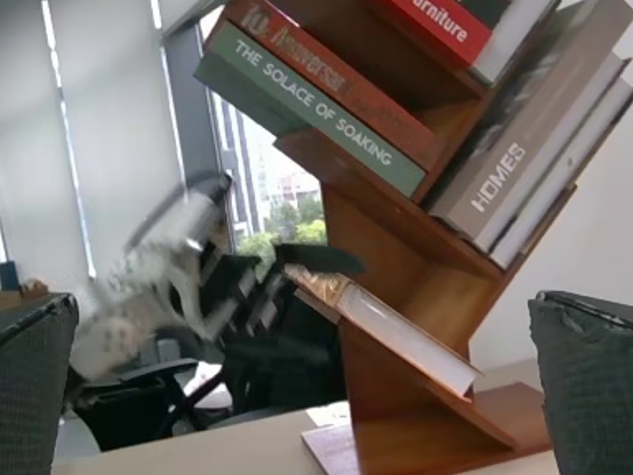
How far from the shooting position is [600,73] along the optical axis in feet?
1.925

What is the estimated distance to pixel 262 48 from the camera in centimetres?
54.0

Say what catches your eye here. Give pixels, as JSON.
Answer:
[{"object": "book", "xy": [390, 332]}, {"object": "wooden bookshelf", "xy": [408, 405]}]

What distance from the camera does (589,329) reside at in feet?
0.287

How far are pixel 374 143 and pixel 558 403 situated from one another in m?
0.486

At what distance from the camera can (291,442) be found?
0.705 m

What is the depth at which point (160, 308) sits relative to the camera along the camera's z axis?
18.00 inches

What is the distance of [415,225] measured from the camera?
0.619m

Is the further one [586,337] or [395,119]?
[395,119]

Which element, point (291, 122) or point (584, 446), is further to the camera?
point (291, 122)

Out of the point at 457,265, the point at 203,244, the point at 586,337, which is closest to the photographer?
the point at 586,337

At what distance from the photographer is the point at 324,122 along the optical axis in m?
0.558

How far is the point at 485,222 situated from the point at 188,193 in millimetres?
260

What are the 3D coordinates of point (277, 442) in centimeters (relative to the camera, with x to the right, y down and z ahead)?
(-4.4, 22.5, 71.0)

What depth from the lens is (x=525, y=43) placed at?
56.4cm

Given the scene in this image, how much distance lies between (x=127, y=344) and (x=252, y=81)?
24.0 cm

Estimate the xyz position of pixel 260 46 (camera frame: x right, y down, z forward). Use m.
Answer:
(-0.047, -0.158, 0.539)
